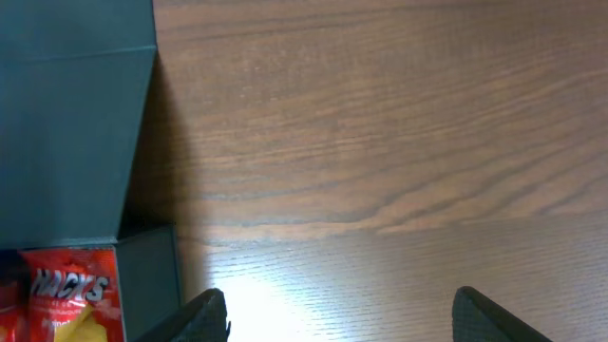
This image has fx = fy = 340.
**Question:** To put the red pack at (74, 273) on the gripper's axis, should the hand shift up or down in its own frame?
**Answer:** down

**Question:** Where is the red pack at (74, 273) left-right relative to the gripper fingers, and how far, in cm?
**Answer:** left 21.3

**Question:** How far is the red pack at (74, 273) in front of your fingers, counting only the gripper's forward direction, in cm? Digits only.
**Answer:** 14.9

